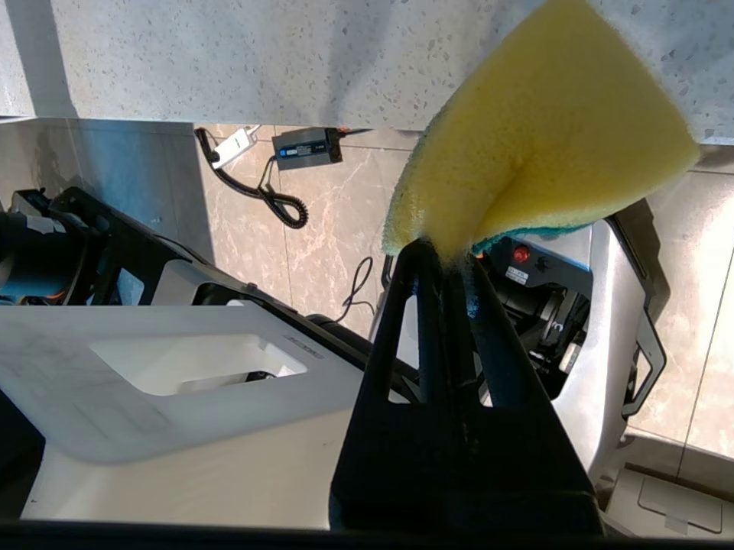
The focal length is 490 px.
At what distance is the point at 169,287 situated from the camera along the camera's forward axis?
19.32 inches

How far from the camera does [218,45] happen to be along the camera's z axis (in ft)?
1.15

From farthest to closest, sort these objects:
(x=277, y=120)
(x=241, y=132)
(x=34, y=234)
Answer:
(x=241, y=132)
(x=34, y=234)
(x=277, y=120)

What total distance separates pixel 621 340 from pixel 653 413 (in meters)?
0.39

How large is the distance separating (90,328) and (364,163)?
117.3 cm

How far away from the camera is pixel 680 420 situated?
1082 mm

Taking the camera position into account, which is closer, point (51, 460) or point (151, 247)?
point (51, 460)

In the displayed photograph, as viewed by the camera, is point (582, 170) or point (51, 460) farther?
point (51, 460)

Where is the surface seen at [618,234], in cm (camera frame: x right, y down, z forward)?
(42.1, -6.8, 80.7)

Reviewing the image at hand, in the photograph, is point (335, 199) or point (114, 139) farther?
point (114, 139)

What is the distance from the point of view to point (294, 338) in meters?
0.43

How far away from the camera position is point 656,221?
1.00 meters

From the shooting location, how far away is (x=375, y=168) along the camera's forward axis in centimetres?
138.1

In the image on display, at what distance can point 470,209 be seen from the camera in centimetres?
11.3

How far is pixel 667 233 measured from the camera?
99.5 centimetres

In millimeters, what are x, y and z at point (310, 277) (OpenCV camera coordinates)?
(-188, 7, 1672)

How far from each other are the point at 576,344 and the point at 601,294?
0.642 feet

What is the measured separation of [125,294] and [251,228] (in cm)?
126.0

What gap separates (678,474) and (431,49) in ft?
4.10

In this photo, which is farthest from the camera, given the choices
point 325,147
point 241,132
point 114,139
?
point 114,139

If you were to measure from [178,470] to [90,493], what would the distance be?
0.04 meters

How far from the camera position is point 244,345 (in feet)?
1.29

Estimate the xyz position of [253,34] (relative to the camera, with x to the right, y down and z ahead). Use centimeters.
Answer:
(-7.5, -15.9, 32.9)
